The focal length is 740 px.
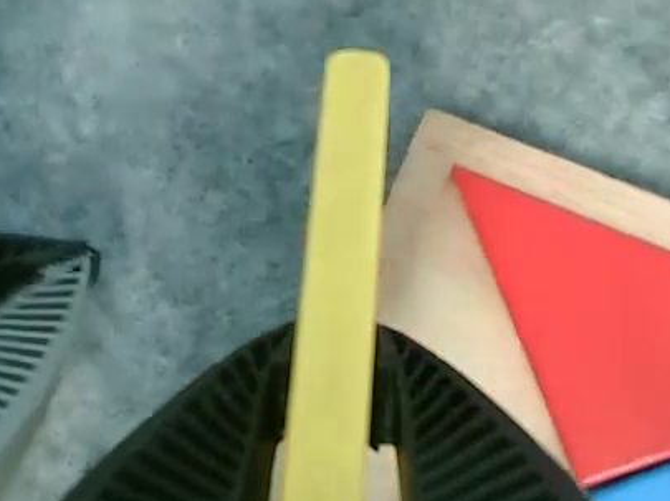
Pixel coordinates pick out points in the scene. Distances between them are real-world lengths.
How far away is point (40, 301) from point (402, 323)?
0.241ft

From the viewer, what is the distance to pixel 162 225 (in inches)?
7.23

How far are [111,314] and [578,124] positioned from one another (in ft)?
0.387

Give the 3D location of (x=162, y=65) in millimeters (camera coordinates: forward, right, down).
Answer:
(188, -43, -46)

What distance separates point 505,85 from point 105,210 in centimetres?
10.2

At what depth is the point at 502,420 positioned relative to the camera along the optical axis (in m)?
0.100

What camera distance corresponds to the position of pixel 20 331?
0.475ft

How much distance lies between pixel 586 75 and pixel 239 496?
11.9cm

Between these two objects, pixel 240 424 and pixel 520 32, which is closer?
pixel 240 424

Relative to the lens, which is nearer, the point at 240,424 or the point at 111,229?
the point at 240,424

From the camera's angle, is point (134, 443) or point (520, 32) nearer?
point (134, 443)

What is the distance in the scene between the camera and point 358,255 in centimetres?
11.1

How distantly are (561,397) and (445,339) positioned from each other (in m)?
0.027

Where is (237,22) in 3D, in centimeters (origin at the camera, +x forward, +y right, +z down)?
(18.4, -2.4, -5.7)

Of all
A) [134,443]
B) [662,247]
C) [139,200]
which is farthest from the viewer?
[139,200]

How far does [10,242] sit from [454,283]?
9.3 centimetres

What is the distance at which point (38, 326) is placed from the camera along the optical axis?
0.147m

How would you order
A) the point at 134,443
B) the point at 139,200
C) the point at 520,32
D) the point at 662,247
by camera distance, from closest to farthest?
1. the point at 134,443
2. the point at 662,247
3. the point at 520,32
4. the point at 139,200

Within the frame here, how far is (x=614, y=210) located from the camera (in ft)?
0.484

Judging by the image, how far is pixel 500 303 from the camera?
0.520 feet

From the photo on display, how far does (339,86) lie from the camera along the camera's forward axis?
117 mm

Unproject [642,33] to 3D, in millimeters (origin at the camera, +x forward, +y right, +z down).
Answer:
(158, 68, -48)

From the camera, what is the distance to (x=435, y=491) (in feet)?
0.292
